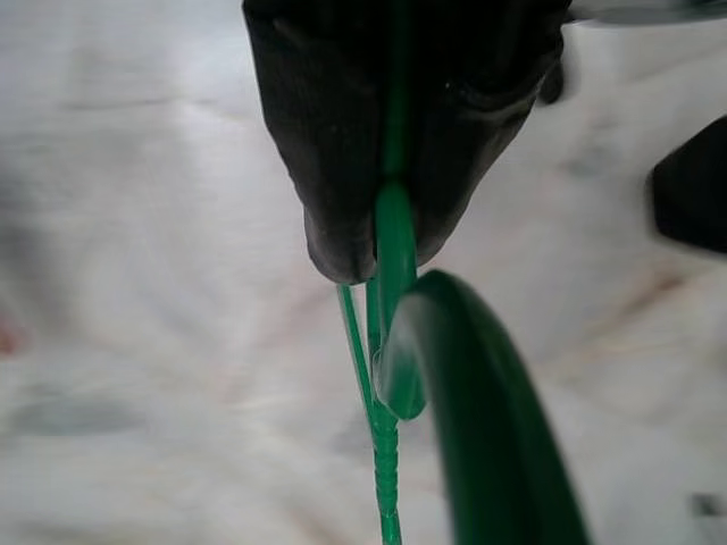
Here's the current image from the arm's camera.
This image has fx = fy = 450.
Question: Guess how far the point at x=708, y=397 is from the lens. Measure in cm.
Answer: 78.7 centimetres

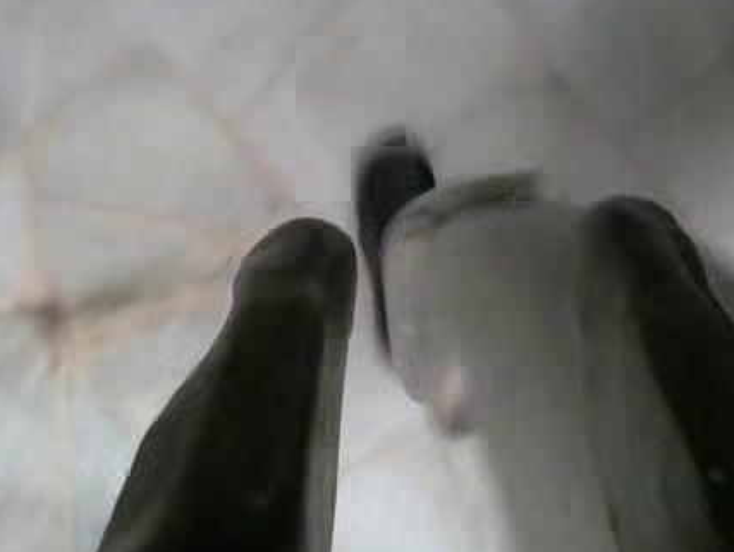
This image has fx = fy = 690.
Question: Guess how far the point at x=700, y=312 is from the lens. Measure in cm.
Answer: 7.3 centimetres

